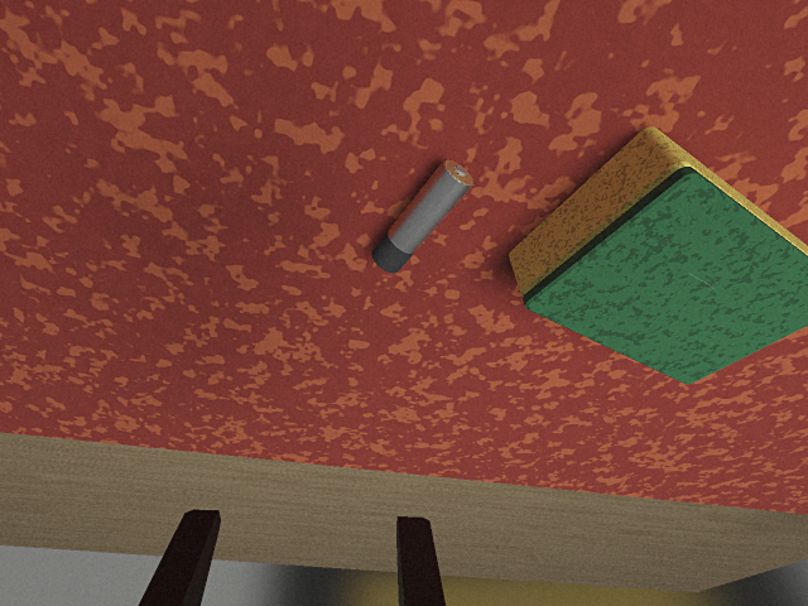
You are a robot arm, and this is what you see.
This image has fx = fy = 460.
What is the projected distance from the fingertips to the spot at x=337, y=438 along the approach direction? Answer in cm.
Roughly 17.5 centimeters.

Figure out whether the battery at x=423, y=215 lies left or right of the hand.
Right.

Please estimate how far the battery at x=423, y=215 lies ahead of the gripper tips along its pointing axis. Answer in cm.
Roughly 10.5 centimeters.

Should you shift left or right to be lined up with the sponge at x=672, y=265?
Right.

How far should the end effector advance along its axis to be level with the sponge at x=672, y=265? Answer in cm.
Roughly 9.0 centimeters.

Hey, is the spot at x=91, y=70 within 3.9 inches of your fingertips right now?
No.

